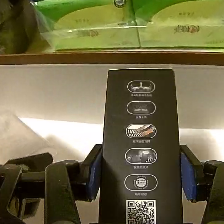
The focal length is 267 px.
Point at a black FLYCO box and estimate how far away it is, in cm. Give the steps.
Location: (141, 136)
Edges: (103, 146), (179, 146)
Size in the image = 179 - 103 = 76 px
Real size ≈ 3.7 cm
Distance from the camera = focal length · real size / size in the image = 267 · 3.7 / 76 = 13.0 cm
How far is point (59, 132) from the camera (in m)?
0.297
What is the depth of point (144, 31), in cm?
33.4
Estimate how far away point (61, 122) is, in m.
0.303
